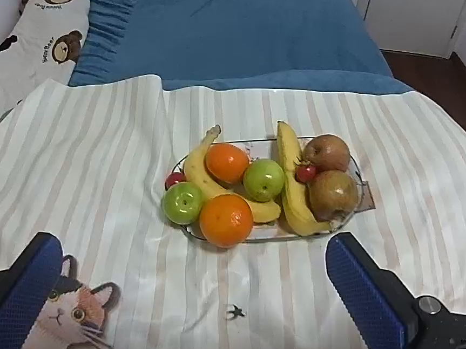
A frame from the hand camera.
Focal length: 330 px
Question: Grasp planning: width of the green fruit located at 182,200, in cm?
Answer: 5.0 centimetres or so.

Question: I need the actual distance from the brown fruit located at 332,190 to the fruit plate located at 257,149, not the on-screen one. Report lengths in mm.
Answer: They're about 148 millimetres apart.

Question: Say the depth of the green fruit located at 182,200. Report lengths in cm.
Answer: Somewhere near 40.3 centimetres.

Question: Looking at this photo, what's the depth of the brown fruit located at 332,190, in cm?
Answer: Approximately 37.6 centimetres.

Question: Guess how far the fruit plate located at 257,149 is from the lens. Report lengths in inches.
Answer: Somewhere near 19.5 inches.

